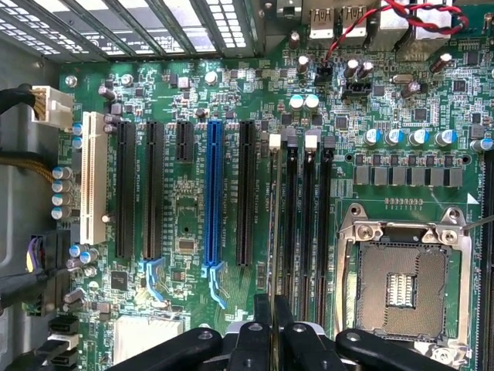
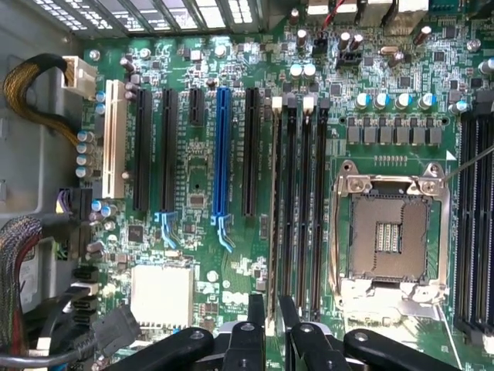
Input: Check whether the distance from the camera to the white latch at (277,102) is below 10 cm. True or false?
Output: False.
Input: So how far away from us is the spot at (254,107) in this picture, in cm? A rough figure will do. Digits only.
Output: 21
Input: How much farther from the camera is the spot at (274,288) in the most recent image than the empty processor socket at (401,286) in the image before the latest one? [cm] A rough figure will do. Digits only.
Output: 3
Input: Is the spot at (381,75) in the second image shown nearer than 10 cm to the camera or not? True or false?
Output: False.
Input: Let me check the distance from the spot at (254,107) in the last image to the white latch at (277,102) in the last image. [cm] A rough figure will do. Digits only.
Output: 2
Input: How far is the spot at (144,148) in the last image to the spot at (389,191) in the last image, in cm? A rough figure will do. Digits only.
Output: 18
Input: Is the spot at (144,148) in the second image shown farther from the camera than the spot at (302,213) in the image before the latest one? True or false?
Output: True.
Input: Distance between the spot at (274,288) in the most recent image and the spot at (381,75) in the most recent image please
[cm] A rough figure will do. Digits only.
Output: 17
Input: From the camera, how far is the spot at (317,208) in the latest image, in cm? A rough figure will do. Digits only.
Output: 21
